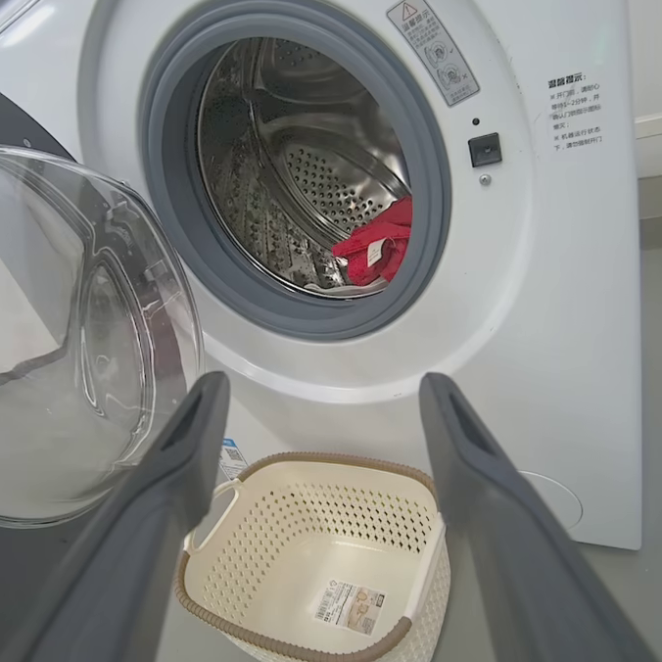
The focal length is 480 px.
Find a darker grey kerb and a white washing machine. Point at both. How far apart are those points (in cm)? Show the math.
Darker grey kerb: pixel (267, 14), depth ≈ 35.4 cm
White washing machine: pixel (290, 92), depth ≈ 67.3 cm
Gap across the image ≈ 8.5 cm
Depth gap = 67.3 - 35.4 = 31.9 cm
Straight-line distance = √(gap across the image² + depth gap²) = √(8.5² + 31.9²) = 33.0 cm
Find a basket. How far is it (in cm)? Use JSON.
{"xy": [311, 575], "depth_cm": 58.4}
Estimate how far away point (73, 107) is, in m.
0.466
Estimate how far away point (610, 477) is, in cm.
42.2
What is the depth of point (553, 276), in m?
0.349
